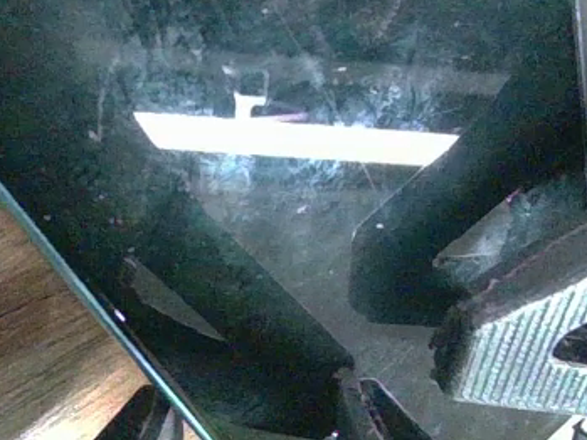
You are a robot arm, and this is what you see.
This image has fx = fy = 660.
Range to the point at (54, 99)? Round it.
7 centimeters.
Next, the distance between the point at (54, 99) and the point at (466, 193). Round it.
6 centimeters.
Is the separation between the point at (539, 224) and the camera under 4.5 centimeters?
Nope.
